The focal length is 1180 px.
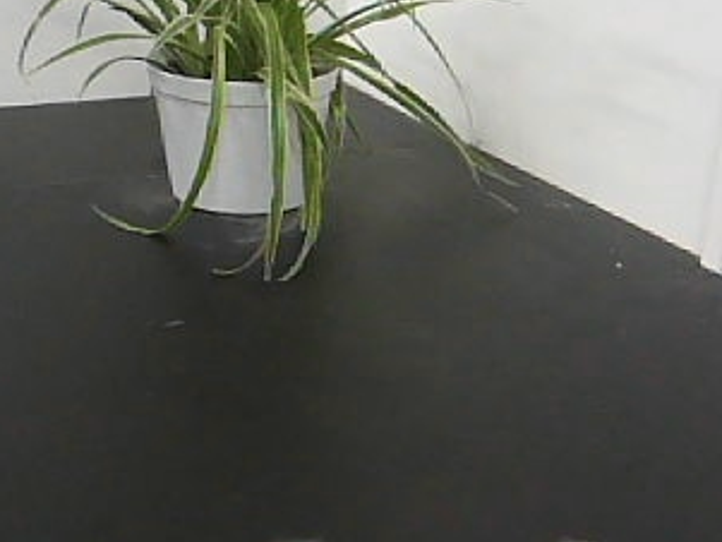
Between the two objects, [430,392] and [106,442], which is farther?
[430,392]

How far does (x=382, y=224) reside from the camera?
1113 mm

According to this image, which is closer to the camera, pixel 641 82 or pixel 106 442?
pixel 106 442

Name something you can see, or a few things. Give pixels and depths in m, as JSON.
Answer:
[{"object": "white pot", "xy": [226, 135], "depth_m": 1.064}]

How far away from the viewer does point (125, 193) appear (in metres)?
1.153

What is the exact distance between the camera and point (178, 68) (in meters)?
1.124

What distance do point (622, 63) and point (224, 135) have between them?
15.06 inches

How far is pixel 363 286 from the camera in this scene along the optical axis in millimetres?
977

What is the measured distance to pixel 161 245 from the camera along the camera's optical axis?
1037mm

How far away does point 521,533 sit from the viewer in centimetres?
66.0

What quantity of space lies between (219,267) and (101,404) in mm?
243

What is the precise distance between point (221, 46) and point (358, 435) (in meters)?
0.424

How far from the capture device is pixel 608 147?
1.166 metres

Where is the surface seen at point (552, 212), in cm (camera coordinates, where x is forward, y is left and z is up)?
(116.1, -18.9, 5.8)

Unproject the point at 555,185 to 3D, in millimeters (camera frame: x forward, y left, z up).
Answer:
(1244, -205, 90)

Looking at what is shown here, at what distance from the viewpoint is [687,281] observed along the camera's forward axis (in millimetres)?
1009

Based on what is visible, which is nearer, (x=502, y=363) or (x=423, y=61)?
(x=502, y=363)

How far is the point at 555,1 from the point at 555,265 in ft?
1.032
